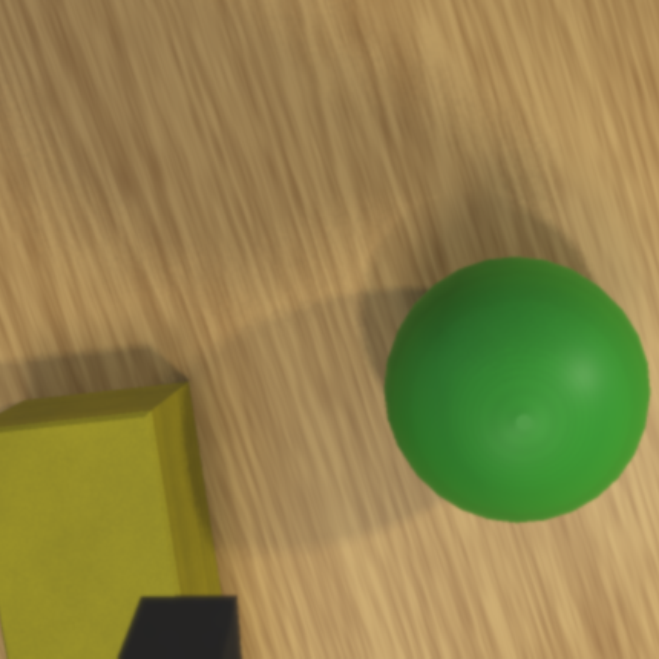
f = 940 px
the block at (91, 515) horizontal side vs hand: left
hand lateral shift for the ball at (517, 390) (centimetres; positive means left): -1.6
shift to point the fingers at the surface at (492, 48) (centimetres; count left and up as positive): (-1.7, 5.4)
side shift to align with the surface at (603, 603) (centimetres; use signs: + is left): -5.1
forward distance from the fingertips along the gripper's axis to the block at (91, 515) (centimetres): 11.2
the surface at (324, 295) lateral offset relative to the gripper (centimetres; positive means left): 3.1
